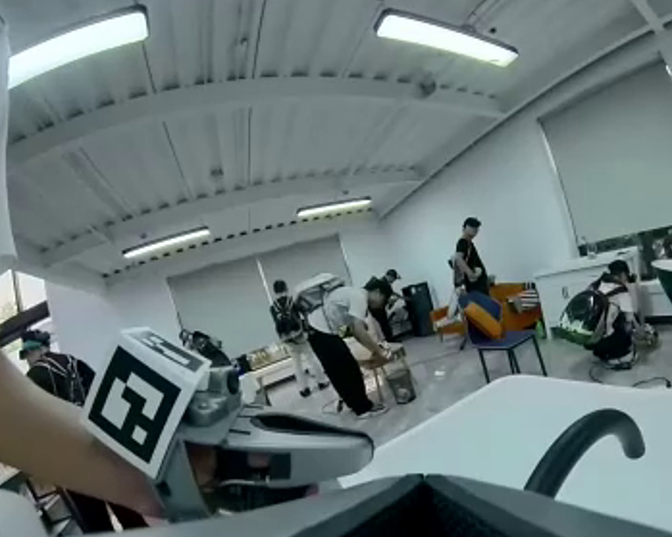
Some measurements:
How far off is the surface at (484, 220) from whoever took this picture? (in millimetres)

Estimated at 3626 millimetres.

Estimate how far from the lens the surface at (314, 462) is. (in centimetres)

Around 17.4 centimetres.

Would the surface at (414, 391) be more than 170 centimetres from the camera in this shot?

Yes.

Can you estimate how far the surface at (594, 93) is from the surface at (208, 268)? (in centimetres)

Straight line: 537.4 centimetres.

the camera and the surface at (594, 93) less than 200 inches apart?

Yes.

